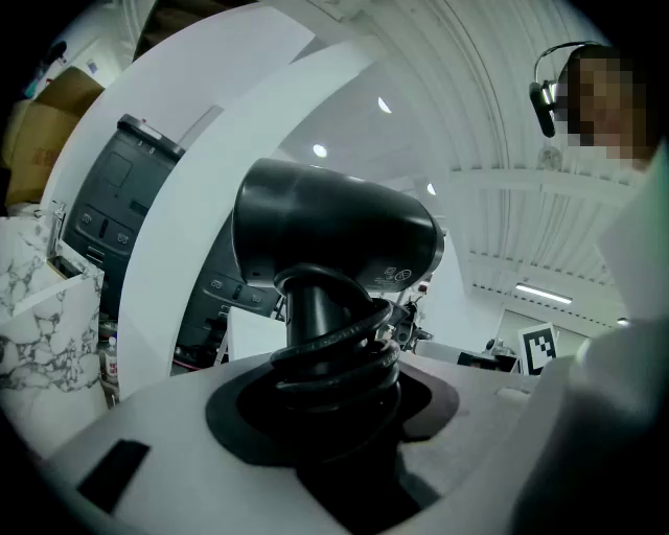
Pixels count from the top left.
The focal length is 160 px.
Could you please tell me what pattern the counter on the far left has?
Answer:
White and grey marbling
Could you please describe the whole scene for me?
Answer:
A black hair dryer stands on a pale table in a bright indoor space, seen through a wide, distorted lens. Tall curved white shapes rise behind it, with a counter and a cardboard box on the left. A person wearing a headset, with their face blurred out, is at the upper right under a white ceiling with lights.
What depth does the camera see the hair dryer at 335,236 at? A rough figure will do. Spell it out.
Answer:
Eight centimetres.
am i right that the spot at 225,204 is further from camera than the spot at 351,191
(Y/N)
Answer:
Y.
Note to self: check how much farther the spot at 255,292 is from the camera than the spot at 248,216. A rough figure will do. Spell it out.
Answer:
Seventy-six centimetres.
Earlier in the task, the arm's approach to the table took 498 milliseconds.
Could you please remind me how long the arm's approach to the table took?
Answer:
498 milliseconds
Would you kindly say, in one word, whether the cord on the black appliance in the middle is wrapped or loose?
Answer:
Wrapped
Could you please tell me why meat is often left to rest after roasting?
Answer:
Resting helps the meat keep its juices when it is sliced.
